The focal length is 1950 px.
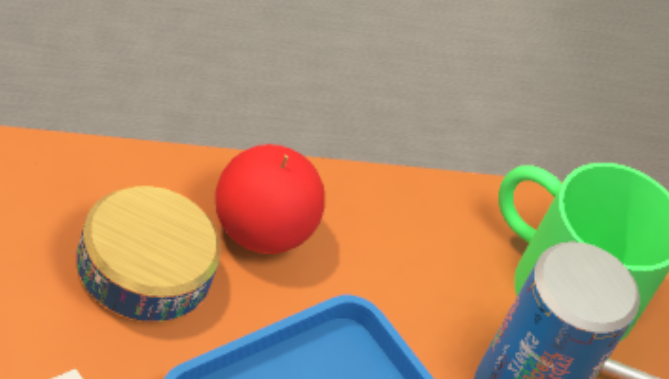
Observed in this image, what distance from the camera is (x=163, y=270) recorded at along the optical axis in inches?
46.18

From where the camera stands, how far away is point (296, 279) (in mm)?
1241

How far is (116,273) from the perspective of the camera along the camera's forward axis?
1.16m

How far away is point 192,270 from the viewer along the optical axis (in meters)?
1.18

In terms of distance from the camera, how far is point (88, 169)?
4.111ft

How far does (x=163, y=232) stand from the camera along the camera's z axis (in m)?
1.19

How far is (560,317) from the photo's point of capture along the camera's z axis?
112.1 centimetres
